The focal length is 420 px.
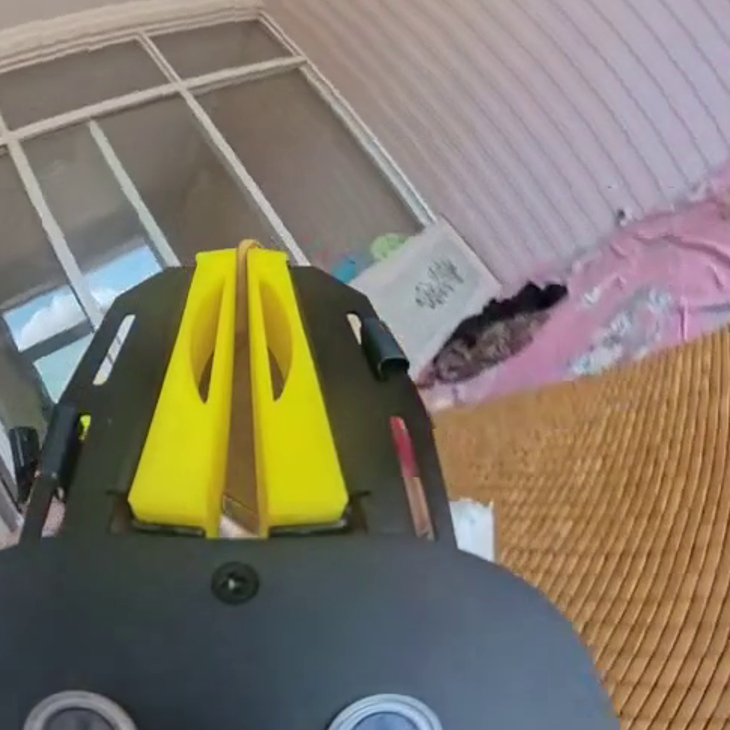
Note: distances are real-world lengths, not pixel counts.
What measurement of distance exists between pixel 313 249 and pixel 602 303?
1476 millimetres

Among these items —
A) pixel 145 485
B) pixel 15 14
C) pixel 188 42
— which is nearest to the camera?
pixel 145 485

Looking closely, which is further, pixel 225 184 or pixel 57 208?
pixel 225 184

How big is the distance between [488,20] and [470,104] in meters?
0.469

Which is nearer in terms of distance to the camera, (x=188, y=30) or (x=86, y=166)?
(x=86, y=166)

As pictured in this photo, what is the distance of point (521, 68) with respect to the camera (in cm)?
173.0

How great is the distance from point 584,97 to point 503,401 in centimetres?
146.7

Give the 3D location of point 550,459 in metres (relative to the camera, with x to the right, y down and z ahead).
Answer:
(0.452, 0.242, 1.014)

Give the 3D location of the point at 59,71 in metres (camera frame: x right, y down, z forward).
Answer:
(-1.583, -1.523, 1.437)

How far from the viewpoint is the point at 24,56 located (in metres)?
1.282

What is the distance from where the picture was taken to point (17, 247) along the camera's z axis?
4.370 feet

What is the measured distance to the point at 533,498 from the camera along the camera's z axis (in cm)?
93.3

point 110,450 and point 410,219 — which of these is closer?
point 110,450

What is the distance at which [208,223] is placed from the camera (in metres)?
1.874

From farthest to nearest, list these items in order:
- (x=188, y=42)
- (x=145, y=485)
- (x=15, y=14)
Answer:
(x=188, y=42), (x=15, y=14), (x=145, y=485)

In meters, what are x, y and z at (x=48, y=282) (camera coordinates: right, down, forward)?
(-1.324, -0.291, 1.415)

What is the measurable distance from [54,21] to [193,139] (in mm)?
1109

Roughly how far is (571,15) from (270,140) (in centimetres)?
177.1

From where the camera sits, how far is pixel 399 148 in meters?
2.436

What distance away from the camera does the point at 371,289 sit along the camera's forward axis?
2.145 meters

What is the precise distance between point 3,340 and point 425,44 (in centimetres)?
259.2

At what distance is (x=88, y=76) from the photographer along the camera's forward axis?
1531mm

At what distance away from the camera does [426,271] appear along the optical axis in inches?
93.15
